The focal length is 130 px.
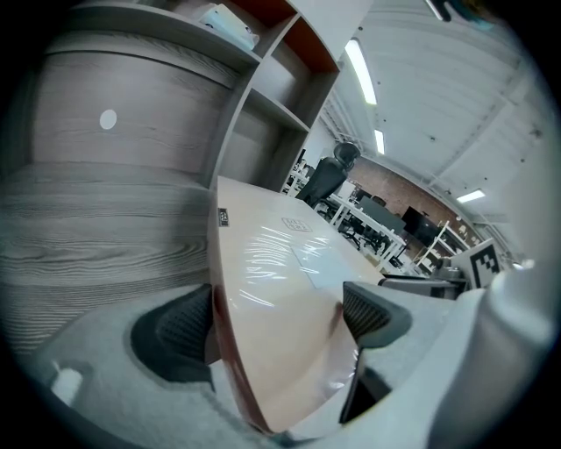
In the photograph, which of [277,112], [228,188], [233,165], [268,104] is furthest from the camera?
[233,165]

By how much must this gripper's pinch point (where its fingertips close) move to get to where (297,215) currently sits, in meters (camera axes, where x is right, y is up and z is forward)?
(0.016, 0.062, 0.064)

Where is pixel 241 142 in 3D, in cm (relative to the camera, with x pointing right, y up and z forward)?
(-13.0, 27.3, 40.6)

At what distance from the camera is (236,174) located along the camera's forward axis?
46.9cm

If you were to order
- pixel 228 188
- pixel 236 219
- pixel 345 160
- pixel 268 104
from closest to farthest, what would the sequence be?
pixel 236 219 → pixel 228 188 → pixel 268 104 → pixel 345 160

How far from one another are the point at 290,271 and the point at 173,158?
43.5 centimetres

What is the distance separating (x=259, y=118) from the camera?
386 mm

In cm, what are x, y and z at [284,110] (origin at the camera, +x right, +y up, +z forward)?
(1.4, 30.3, 29.6)

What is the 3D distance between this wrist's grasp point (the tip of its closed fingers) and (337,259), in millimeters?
56

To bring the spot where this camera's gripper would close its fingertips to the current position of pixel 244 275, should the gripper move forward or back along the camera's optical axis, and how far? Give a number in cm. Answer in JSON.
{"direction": "back", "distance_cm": 3.0}

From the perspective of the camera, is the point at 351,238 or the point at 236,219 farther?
the point at 351,238

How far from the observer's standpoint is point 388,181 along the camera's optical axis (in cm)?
363.9

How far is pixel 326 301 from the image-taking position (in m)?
0.087

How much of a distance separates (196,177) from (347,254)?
0.413m

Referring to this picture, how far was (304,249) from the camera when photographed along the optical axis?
0.120 m

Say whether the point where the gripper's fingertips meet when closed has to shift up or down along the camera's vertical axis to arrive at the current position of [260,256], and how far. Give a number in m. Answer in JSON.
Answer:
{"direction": "up", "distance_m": 0.027}

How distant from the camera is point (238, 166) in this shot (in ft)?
1.489

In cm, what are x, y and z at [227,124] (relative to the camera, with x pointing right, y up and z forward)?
(-12.0, 22.6, 25.4)

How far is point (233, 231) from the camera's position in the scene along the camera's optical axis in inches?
4.10

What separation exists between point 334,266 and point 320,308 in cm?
4.7

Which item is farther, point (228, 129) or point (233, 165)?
point (233, 165)

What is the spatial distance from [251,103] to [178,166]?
0.949 feet

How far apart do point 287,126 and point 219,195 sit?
44.9 centimetres

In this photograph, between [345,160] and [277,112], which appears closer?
[277,112]

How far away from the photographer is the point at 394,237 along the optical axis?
63.29 inches

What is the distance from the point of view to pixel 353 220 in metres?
2.590

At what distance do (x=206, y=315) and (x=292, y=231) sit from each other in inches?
4.03
